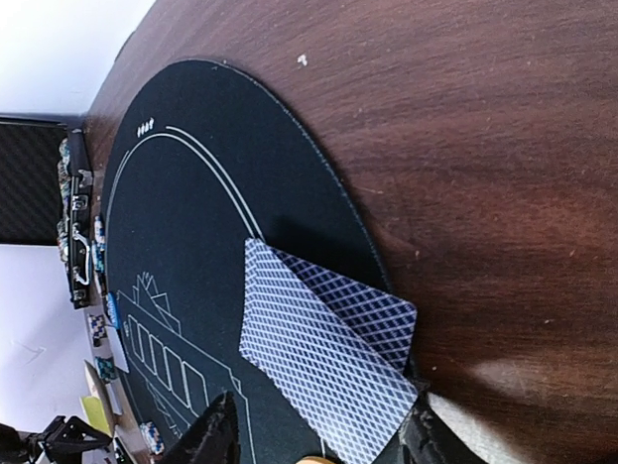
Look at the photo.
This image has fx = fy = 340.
[request] How far are the spot at 376,387 and the spot at 600,302 from each other? (Unit: centimeters)
[reply] 7.0 cm.
[request] How far into the scene is the spot at 225,433, counting from the camera? (Unit: centimeters)
[reply] 8.0 cm.
[request] Measure how far the spot at 225,433 and the spot at 322,340 are from each other. (Unit: centimeters)
[reply] 4.7 cm.
